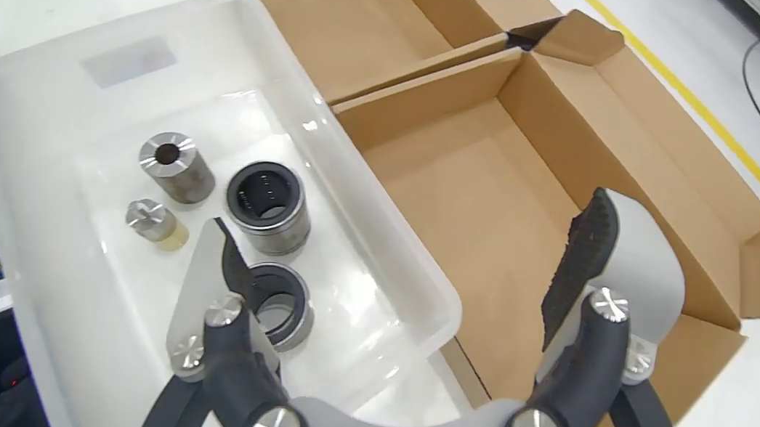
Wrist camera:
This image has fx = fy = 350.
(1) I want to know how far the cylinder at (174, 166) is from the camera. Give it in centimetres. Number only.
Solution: 25.2
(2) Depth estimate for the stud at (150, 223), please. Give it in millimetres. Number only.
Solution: 238
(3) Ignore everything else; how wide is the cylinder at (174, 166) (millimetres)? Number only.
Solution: 40
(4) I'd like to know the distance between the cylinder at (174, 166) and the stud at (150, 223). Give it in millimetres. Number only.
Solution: 43
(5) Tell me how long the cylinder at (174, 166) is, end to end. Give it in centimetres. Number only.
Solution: 6.0
